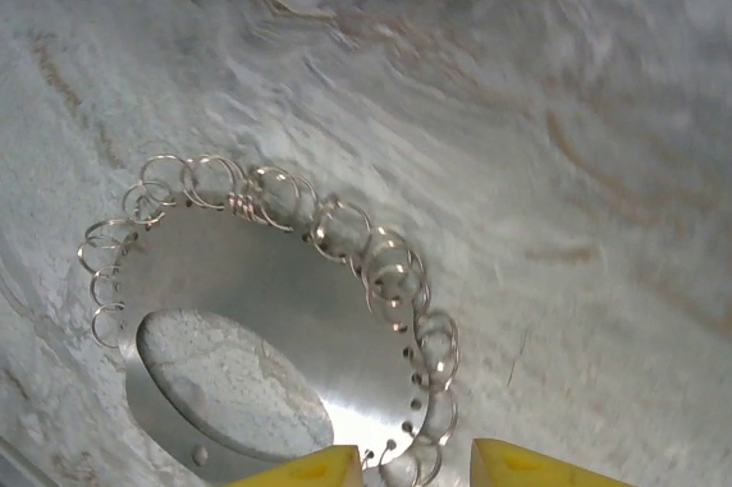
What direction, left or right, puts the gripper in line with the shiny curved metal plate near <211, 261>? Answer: Left.
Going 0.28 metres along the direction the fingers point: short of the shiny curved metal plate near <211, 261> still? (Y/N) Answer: N.
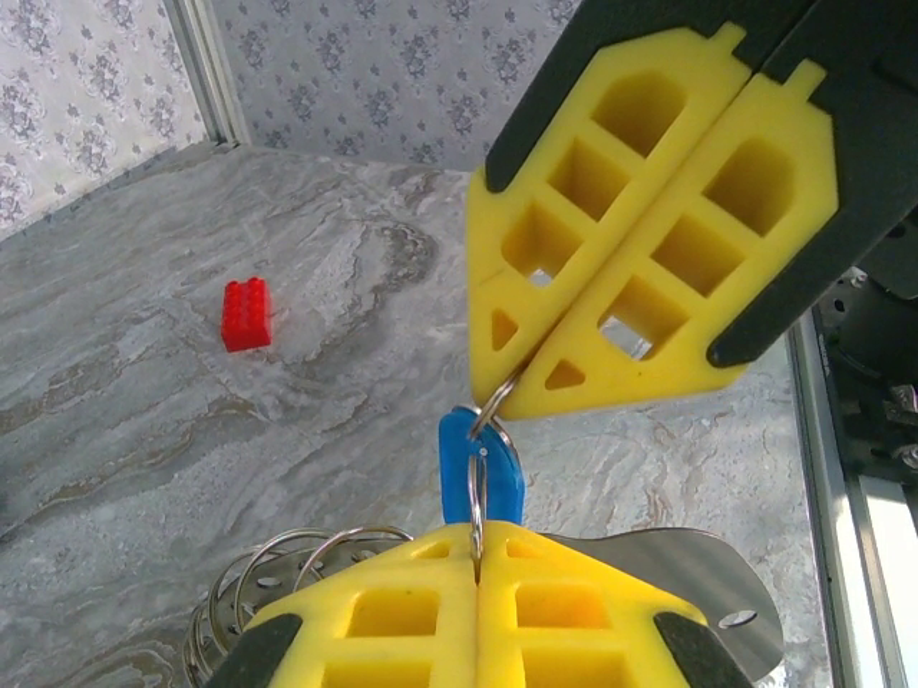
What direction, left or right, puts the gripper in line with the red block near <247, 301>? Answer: Left.
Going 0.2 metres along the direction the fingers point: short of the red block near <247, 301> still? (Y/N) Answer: Y.
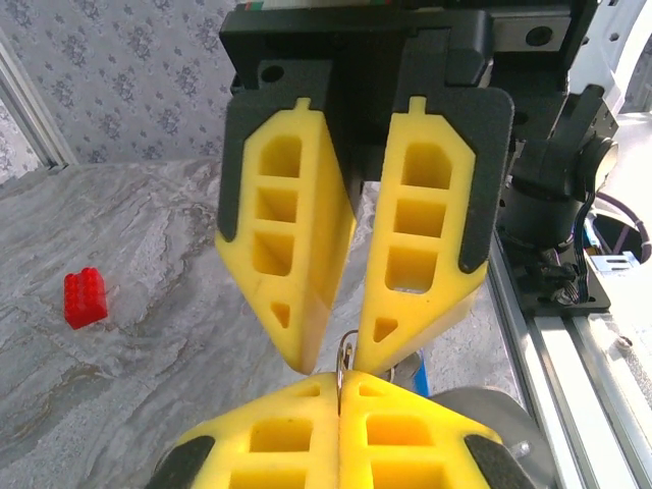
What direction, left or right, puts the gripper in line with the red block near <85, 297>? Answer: Left.
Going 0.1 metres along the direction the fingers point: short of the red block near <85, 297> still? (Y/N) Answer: Y.
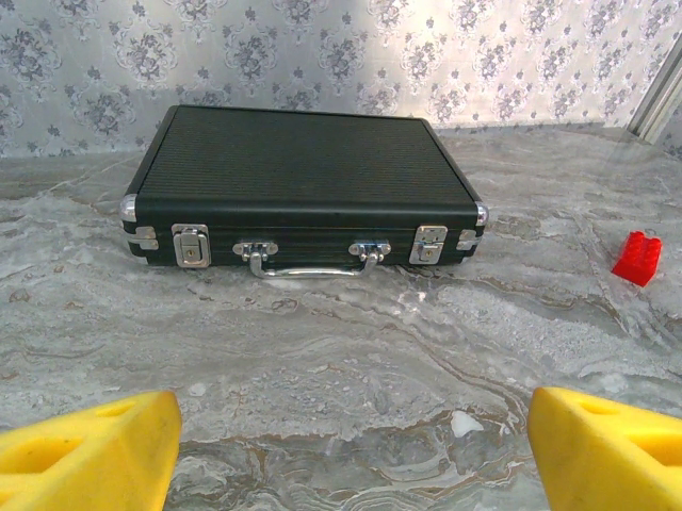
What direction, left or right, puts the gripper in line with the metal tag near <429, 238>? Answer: Right.
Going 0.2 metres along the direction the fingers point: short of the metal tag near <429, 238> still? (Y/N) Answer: Y.
